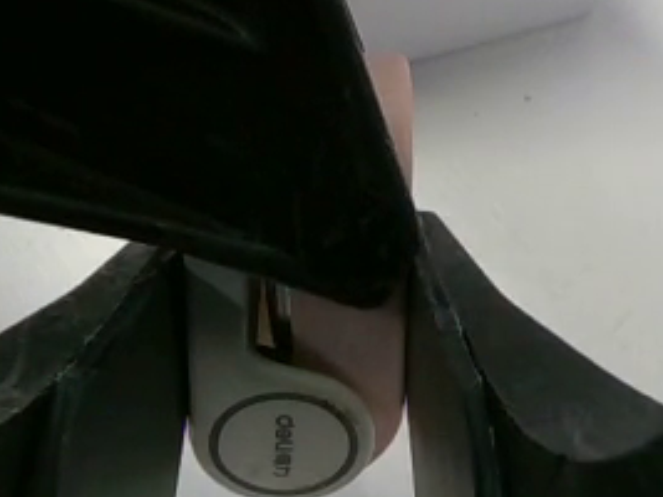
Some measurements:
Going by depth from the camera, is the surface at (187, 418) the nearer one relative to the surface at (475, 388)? Nope.
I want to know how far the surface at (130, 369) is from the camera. 10.1 cm.
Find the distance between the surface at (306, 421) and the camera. 14.0 cm.
